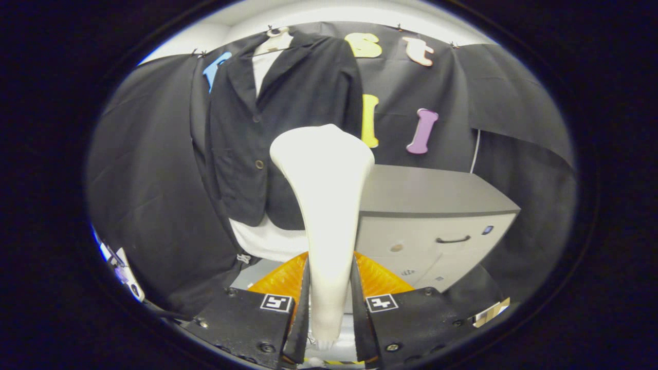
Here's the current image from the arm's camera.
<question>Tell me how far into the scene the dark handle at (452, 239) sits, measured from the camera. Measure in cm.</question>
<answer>~34 cm</answer>
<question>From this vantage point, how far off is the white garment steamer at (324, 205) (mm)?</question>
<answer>~127 mm</answer>
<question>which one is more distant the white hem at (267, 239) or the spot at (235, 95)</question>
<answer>the white hem at (267, 239)</answer>
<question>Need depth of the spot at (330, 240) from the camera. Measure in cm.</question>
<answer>~12 cm</answer>
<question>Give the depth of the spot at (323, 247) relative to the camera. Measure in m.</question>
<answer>~0.12 m</answer>
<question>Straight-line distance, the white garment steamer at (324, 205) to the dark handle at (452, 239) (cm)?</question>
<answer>~40 cm</answer>
